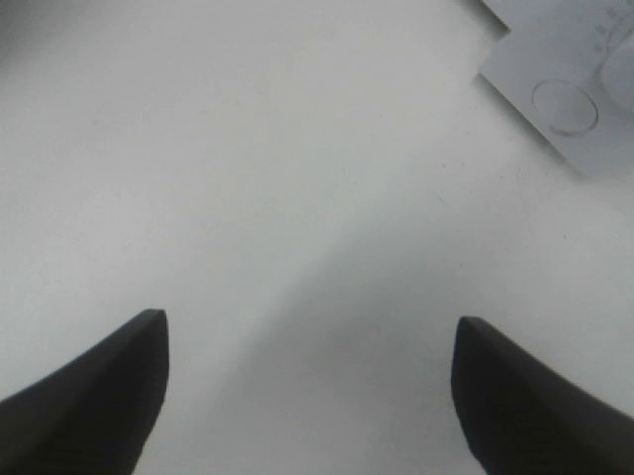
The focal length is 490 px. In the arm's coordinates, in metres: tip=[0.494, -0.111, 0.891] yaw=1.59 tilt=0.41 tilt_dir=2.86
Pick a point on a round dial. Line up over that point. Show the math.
Round dial: at (565, 104)
Where the gripper would land: (275, 286)
Gap right in the image ~ 0.145 m
Gap up in the image ~ 0.095 m
Image right, in the arm's axes = (cos(yaw), sin(yaw)) = (cos(1.59), sin(1.59)) = (-0.019, 1.000)
Image up, in the arm's axes = (-sin(yaw), cos(yaw)) = (-1.000, -0.019)
Move = gap right * image right + gap up * image up = 0.145 * (-0.019, 1.000) + 0.095 * (-1.000, -0.019) = (-0.098, 0.143) m
New position = tip + move = (0.494, -0.111) + (-0.098, 0.143) = (0.396, 0.032) m
Distance to move = sqrt((-0.098)**2 + 0.143**2) = 0.173 m
Lined up before the move (within 0.02 m)? 0.173 >= 0.02, so no
